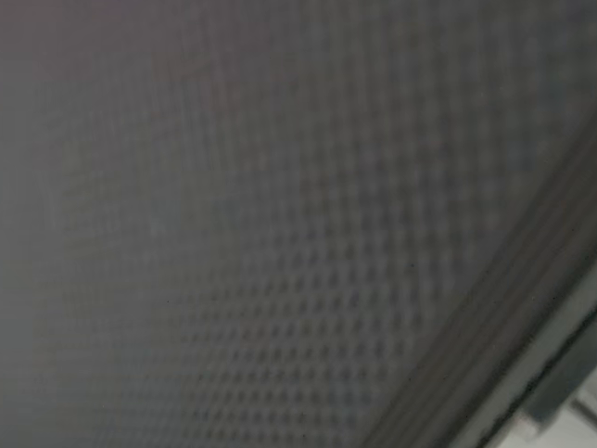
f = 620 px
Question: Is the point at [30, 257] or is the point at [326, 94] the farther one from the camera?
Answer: The point at [30, 257]

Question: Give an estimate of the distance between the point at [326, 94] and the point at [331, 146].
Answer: ~0.005 metres

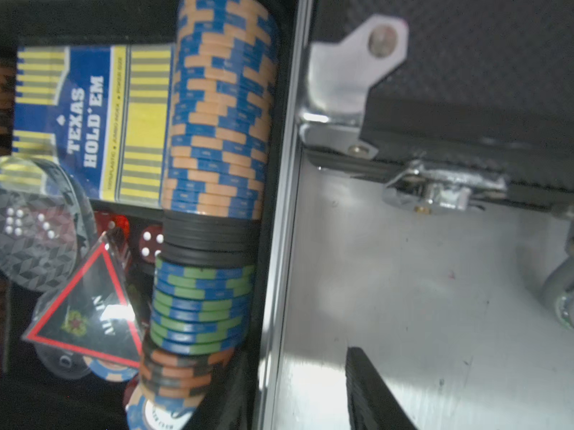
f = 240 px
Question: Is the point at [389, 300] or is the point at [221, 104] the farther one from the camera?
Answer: The point at [389, 300]

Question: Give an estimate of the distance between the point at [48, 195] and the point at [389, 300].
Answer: ~0.171 metres

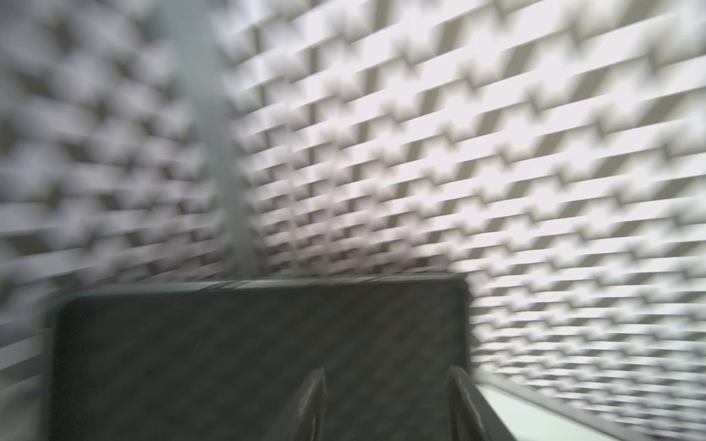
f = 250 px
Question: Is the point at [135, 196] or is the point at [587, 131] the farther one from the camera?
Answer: The point at [135, 196]

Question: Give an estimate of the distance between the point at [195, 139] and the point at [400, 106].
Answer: ~0.248 metres

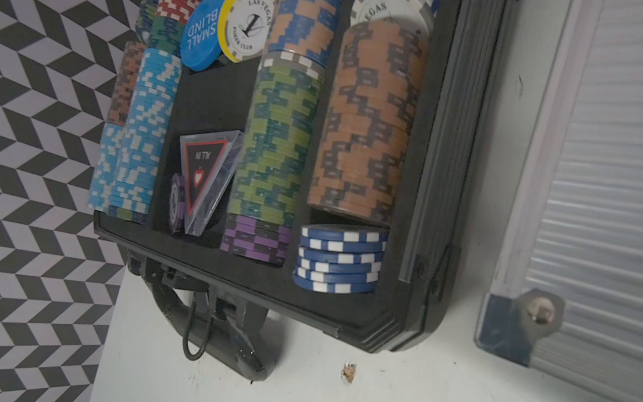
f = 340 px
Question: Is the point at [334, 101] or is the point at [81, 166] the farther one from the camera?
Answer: The point at [81, 166]

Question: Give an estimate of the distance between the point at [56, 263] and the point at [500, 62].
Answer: ~0.430 metres

